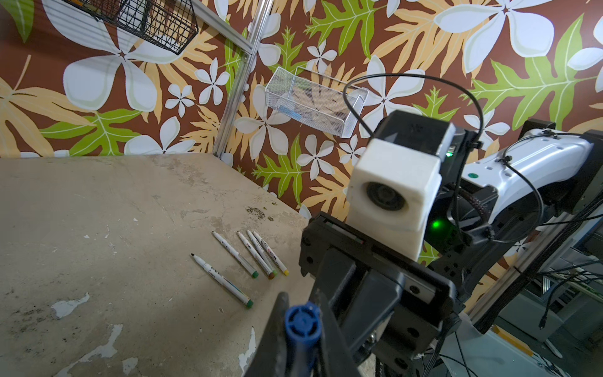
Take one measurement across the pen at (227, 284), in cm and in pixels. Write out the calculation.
True size ≈ 13.3 cm
Opposite edges: (192, 253), (251, 306)
Apparent size = √((251 - 192)² + (306 - 253)²) = 79 px
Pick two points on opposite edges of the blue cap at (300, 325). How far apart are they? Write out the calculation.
True size ≈ 1.2 cm
Opposite edges: (285, 327), (320, 324)
Apparent size = √((320 - 285)² + (327 - 324)²) = 35 px
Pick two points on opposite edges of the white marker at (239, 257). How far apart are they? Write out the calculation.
True size ≈ 12.5 cm
Opposite edges: (215, 231), (257, 276)
Apparent size = √((257 - 215)² + (276 - 231)²) = 62 px
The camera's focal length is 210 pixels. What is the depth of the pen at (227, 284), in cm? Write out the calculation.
Distance from the camera = focal length × true size / apparent size = 210 × 13.3 / 79 = 35.4 cm
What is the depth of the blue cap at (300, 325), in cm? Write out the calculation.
Distance from the camera = focal length × true size / apparent size = 210 × 1.2 / 35 = 7.2 cm
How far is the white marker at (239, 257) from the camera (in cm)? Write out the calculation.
Distance from the camera = focal length × true size / apparent size = 210 × 12.5 / 62 = 42.3 cm
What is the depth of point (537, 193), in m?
0.262
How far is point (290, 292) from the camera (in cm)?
40.4
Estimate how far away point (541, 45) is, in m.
0.491
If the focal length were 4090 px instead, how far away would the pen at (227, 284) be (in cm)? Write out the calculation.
Distance from the camera = focal length × true size / apparent size = 4090 × 13.3 / 79 = 688.6 cm
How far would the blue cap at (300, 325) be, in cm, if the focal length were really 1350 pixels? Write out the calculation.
Distance from the camera = focal length × true size / apparent size = 1350 × 1.2 / 35 = 46.3 cm
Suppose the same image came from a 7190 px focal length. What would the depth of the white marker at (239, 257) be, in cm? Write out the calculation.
Distance from the camera = focal length × true size / apparent size = 7190 × 12.5 / 62 = 1449.6 cm
